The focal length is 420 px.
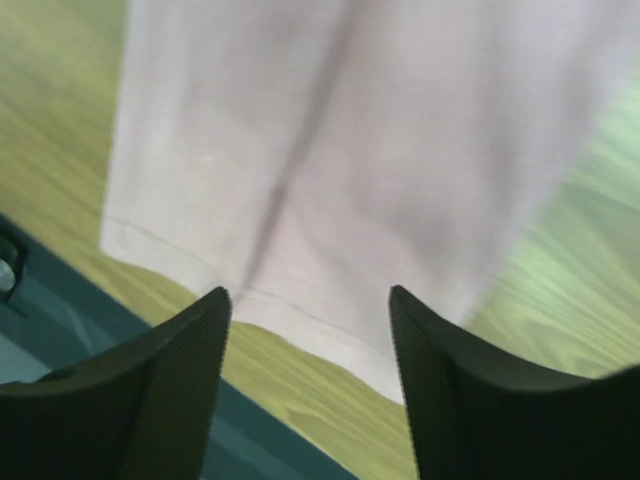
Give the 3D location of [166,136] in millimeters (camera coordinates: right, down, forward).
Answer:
(-86, -58, 235)

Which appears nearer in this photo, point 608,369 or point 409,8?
point 409,8

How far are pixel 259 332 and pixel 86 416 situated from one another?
0.223m

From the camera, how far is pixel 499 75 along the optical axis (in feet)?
0.579

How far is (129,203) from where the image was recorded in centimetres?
26.3

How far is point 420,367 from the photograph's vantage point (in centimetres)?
10.6

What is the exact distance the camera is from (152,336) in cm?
10.0

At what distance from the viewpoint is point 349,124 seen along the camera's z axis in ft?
0.670

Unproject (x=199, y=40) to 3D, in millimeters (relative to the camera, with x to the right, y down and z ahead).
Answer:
(-60, -98, 206)

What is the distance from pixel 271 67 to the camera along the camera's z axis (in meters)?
0.202

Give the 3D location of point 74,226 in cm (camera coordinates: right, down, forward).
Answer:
(-16.9, -0.9, 28.6)

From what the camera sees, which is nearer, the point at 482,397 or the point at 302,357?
the point at 482,397

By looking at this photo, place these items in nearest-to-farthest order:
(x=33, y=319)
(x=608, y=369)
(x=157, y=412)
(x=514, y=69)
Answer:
(x=157, y=412) → (x=514, y=69) → (x=608, y=369) → (x=33, y=319)

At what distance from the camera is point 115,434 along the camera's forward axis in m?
0.071

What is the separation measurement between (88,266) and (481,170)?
0.887ft

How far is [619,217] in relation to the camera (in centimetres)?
18.8

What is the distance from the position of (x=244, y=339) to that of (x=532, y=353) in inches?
7.13

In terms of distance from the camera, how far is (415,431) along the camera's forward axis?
0.377 ft

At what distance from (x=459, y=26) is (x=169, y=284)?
0.756 ft

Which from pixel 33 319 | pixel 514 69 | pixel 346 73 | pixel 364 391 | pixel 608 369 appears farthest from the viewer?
pixel 33 319

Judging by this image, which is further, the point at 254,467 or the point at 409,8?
the point at 254,467

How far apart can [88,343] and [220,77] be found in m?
0.252

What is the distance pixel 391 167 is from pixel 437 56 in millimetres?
54
